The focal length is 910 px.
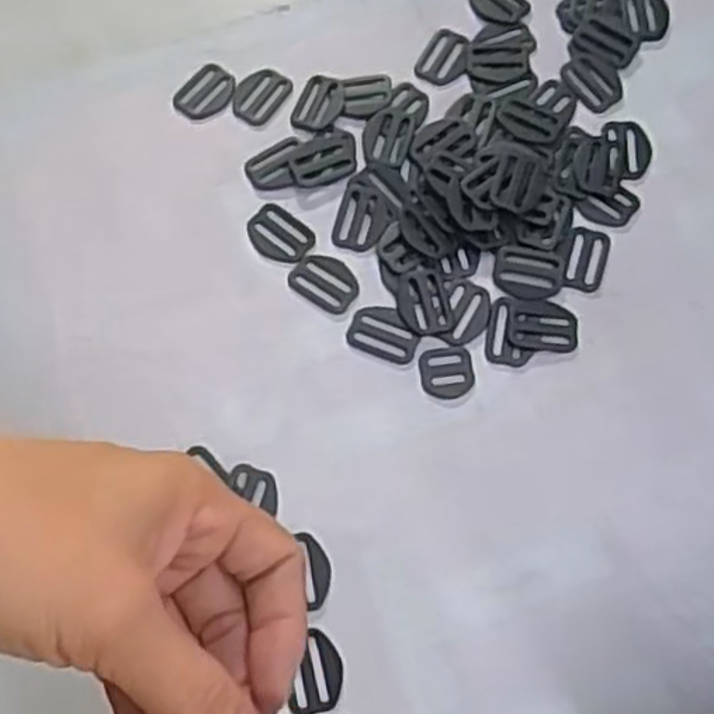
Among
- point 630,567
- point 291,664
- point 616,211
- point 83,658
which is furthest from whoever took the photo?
point 616,211

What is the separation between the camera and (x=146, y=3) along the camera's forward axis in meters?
0.480

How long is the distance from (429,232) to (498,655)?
191 mm

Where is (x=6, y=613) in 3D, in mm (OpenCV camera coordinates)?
(-76, 56, 199)

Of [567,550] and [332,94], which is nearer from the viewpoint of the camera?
[567,550]

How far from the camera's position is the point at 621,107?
45.3 centimetres

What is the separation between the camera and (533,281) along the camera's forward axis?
42.4cm

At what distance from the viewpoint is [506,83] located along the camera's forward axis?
45.9 centimetres

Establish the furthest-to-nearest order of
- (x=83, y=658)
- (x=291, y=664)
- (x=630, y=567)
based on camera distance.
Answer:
(x=630, y=567) → (x=291, y=664) → (x=83, y=658)

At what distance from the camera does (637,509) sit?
38.8cm

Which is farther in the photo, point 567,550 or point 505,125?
point 505,125

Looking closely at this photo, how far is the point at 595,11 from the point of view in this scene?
1.533 feet

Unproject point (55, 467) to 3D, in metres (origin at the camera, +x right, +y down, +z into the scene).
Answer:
(-0.073, 0.027, 0.219)

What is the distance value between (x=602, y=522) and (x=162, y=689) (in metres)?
0.230

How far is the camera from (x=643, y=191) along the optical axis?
1.439 ft

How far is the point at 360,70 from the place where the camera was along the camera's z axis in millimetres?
461

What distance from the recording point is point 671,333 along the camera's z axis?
1.358 feet

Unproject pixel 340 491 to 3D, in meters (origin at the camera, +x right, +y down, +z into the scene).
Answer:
(-0.007, 0.058, 0.398)

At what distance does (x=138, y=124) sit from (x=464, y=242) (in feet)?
0.587

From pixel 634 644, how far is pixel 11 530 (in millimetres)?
267

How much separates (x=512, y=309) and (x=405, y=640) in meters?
0.154

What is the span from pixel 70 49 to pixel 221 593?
13.36 inches

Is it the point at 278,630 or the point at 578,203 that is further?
the point at 578,203
